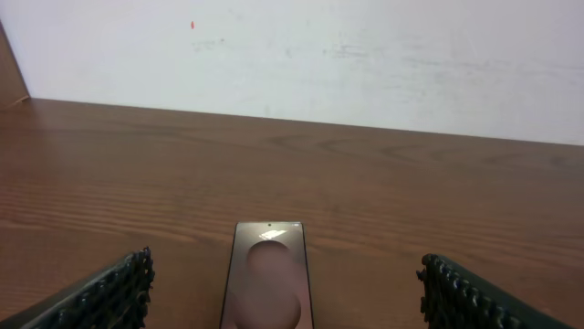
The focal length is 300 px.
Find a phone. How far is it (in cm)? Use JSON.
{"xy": [266, 300], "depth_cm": 26.3}
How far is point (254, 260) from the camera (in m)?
0.297
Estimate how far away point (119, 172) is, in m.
0.409
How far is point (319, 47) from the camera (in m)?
0.531
